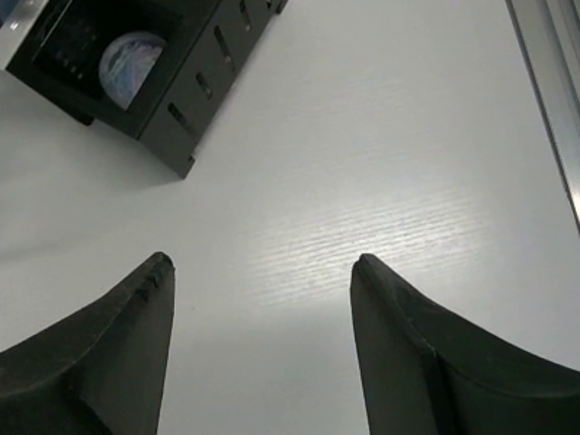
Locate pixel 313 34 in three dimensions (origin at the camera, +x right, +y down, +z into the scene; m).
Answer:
(0.020, -0.160, 0.490)

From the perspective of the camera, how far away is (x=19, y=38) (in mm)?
365

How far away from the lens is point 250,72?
489 mm

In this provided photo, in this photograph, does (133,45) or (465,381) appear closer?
(465,381)

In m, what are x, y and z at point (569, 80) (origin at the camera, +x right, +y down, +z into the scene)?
(0.239, -0.117, 0.489)

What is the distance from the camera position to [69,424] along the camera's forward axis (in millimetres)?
70

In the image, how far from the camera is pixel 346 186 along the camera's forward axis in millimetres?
473

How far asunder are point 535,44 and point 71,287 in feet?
1.453

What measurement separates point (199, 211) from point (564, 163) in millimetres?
302

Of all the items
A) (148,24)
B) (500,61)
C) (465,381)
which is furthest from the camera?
(500,61)

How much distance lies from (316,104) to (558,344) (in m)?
0.268

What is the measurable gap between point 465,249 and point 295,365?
0.163 metres

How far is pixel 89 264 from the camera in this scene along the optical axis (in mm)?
475

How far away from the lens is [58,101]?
0.425 m

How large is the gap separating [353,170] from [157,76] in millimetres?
188

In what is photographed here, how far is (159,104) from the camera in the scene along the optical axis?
35.4 centimetres

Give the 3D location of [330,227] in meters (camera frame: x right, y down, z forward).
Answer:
(0.033, 0.008, 0.469)

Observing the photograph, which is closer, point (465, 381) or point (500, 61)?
point (465, 381)

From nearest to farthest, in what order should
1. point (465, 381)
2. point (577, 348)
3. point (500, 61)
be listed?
point (465, 381)
point (577, 348)
point (500, 61)

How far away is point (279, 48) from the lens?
0.490 meters

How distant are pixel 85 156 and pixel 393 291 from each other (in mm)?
427

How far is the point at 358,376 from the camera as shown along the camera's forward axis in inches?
17.89

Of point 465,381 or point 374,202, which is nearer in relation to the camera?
point 465,381
